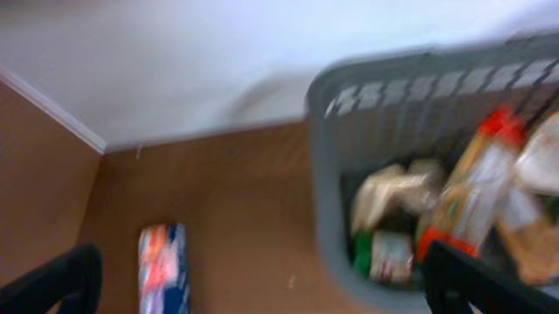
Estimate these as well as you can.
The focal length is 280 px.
> In this picture, how far from the camera is the spot at (384, 133)?
48.9 cm.
> Give me the range from the camera to the spot at (443, 230).
39.3 cm.
> Depth of the spot at (441, 109) from the viewer?
44.4 cm.
> Which of the spot at (369, 269) and the spot at (220, 249) is at the greater distance from the camera?
The spot at (220, 249).
> Quick sanity check: the spot at (538, 38) more than 80 cm out from the camera? Answer yes or no.
No.
> Checking: how far is the spot at (170, 58) from my camera right now?
53.3 cm.
> How far apart, point to point, are the spot at (170, 58) and the spot at (384, 133)?
41.6 cm.
